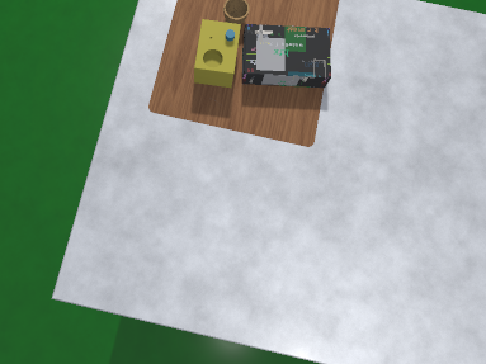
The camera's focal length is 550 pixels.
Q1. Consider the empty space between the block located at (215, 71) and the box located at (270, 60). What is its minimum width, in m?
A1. 0.01 m

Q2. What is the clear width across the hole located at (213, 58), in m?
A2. 0.04 m

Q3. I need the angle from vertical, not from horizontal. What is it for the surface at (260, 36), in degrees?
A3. 90°

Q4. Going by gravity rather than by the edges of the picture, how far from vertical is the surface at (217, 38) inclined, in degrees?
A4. 89°

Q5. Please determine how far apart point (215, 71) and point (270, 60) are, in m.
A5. 0.11 m

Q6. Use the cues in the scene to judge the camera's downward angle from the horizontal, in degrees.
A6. 77°

